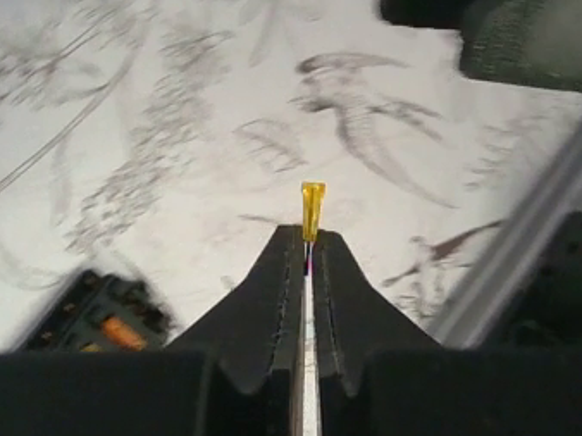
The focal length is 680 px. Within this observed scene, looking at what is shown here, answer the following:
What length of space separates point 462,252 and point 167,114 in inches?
9.31

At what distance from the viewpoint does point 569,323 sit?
0.48m

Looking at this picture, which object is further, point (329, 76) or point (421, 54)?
point (421, 54)

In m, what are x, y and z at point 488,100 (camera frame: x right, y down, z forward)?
(0.166, -0.099, 0.555)

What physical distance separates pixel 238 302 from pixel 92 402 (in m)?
0.07

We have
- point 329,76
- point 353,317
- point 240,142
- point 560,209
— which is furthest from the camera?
point 560,209

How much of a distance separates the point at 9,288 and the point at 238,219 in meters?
0.13

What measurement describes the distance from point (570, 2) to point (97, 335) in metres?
0.24

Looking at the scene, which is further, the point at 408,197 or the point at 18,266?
the point at 408,197

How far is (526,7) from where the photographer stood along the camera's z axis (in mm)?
117

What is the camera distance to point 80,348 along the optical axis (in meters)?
0.28

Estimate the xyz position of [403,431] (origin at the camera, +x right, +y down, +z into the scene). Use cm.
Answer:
(0.6, 1.1, 3.4)

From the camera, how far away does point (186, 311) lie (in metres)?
0.35

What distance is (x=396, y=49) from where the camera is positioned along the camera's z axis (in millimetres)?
504

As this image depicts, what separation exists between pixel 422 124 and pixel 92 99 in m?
0.25

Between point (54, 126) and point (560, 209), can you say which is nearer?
point (54, 126)

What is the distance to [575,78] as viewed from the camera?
5.04 inches

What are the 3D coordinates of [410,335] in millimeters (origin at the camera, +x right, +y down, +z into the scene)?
(16, 15, 88)

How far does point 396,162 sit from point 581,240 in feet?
0.63

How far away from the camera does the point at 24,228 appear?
31.7 centimetres

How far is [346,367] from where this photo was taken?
7.4 centimetres

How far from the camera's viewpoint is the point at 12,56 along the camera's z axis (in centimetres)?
33.3

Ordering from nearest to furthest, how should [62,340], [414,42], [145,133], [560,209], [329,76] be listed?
[62,340], [145,133], [329,76], [414,42], [560,209]
